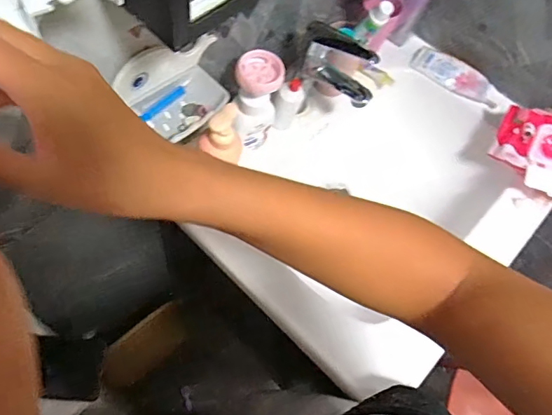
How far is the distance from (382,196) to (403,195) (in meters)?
0.038

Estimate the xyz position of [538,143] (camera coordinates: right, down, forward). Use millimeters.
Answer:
(400, -100, 748)

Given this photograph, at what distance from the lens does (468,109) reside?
32.87 inches

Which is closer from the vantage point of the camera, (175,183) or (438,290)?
(175,183)

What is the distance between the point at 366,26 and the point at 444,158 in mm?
302

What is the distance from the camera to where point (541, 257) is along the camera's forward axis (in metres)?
1.002

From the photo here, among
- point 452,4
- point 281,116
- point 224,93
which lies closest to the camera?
point 224,93

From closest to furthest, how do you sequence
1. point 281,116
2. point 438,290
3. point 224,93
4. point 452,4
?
point 438,290 < point 224,93 < point 281,116 < point 452,4

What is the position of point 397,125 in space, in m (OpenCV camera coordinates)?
(0.215, -0.148, 0.852)

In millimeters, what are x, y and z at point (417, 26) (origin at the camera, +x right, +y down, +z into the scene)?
(258, -336, 874)

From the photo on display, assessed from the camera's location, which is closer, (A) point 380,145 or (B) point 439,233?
(B) point 439,233

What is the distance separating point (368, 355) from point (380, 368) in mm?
21

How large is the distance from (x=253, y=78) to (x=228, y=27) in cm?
7.2

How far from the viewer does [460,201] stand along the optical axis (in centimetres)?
85.3

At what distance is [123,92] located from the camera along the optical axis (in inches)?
19.83

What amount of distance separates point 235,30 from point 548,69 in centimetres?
51.9

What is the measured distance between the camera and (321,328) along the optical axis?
621 millimetres

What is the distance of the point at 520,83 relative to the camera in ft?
2.700

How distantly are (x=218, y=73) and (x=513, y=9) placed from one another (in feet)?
1.597

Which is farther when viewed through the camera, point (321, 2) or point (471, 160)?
point (471, 160)

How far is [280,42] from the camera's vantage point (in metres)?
0.732

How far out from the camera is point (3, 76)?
201 millimetres

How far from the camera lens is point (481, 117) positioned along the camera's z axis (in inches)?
32.72
